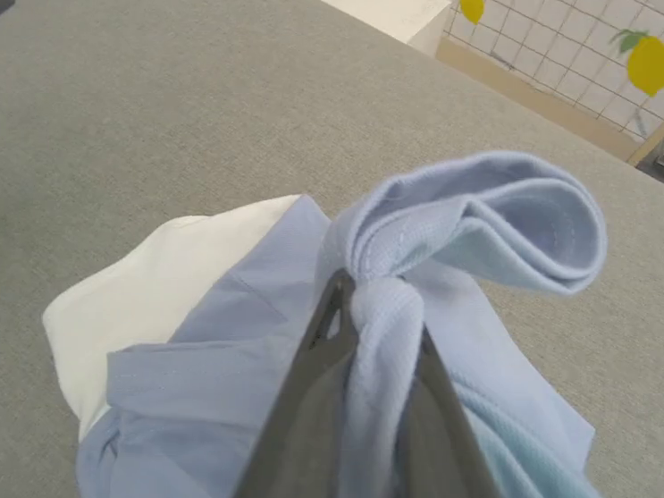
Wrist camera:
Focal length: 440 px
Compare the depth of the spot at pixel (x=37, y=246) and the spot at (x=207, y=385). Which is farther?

The spot at pixel (x=37, y=246), it's more distant.

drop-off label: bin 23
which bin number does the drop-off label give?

The drop-off label gives bin 23.

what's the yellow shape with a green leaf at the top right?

It's a lemon printed on the white grid-patterned backdrop.

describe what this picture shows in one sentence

A wrist-camera view of dark gripper fingers pinching a fold of fabric above a grey-brown surface, with a fruit-patterned grid in the background.

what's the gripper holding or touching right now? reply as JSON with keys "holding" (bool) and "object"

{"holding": true, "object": "light blue cloth"}

